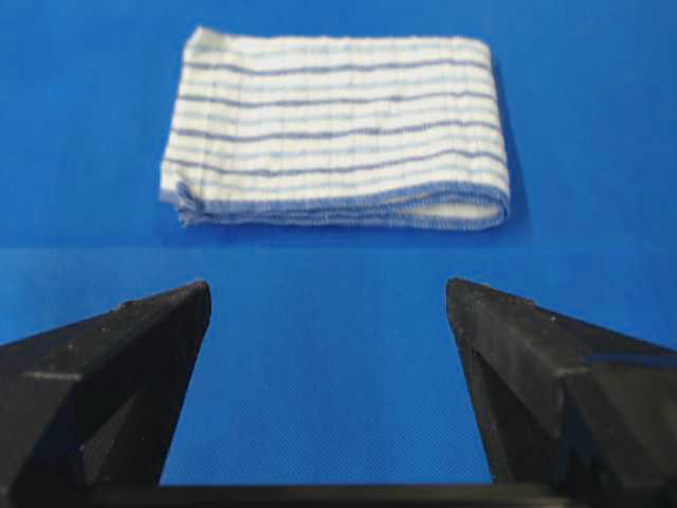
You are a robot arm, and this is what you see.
Euclidean distance the towel at (339, 127) to the spot at (37, 216): 16.4 cm.
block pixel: Not in view.
